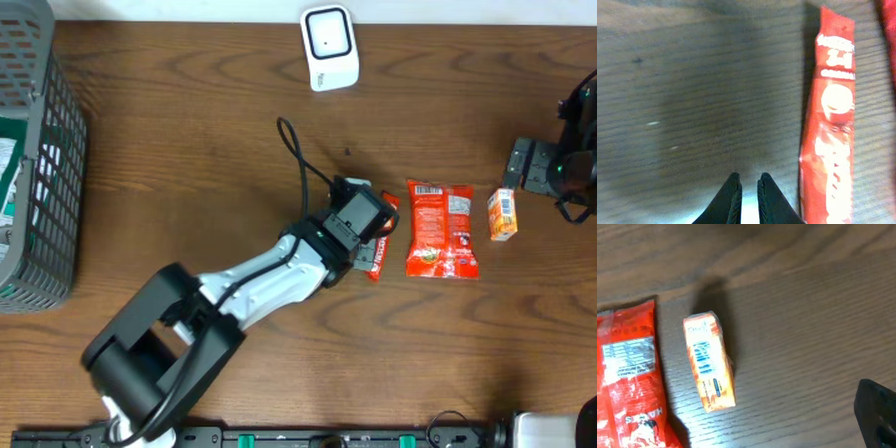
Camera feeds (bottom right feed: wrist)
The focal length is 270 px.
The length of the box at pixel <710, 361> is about 3.0 inches.
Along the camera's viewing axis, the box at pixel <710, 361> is 8.2 inches out.
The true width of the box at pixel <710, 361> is 1.1 inches.
